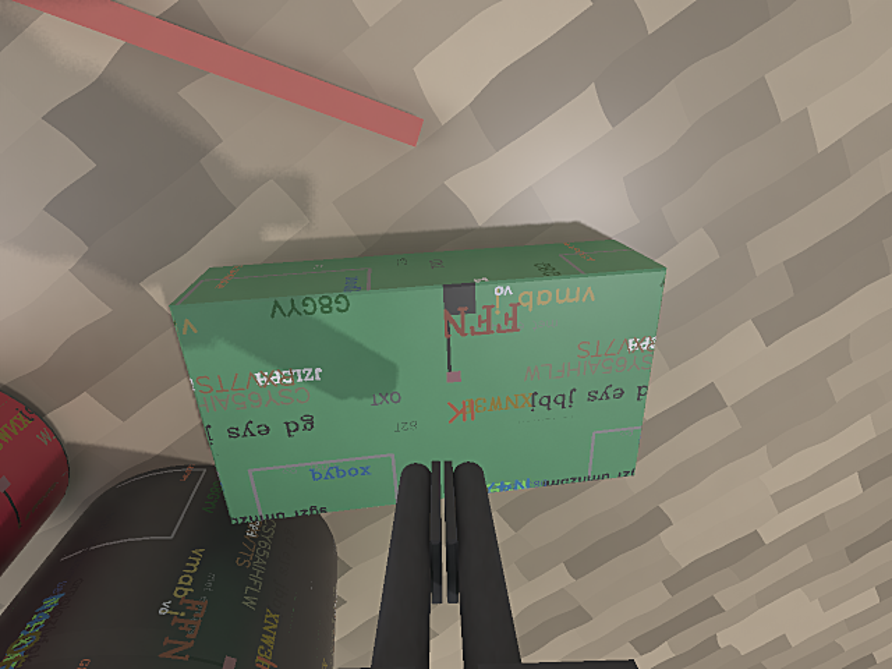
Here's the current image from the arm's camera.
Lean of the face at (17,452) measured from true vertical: 0°
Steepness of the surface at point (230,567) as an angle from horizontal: 88°
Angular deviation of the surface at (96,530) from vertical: 2°
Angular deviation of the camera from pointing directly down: 25°
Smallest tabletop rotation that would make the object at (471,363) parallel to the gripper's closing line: 1°
